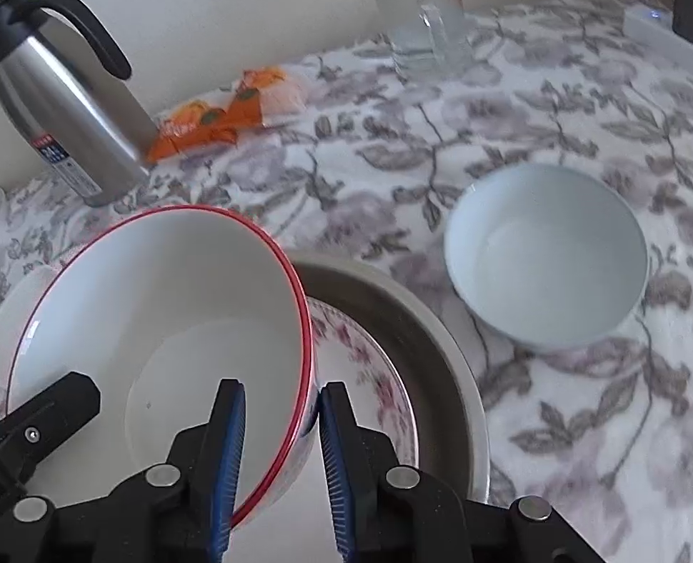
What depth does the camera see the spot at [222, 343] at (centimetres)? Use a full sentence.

The z-distance from the camera to the spot at [222, 343] is 16.4 cm.

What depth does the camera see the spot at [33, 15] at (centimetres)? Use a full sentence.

The z-distance from the camera to the spot at [33, 15] is 28.5 cm.

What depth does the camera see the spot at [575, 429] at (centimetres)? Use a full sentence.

The z-distance from the camera to the spot at [575, 429] is 20.4 cm.

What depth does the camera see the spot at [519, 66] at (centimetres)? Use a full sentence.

The z-distance from the camera to the spot at [519, 66] is 36.6 cm.

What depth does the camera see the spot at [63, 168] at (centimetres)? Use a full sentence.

The z-distance from the camera to the spot at [63, 168] is 39.0 cm.

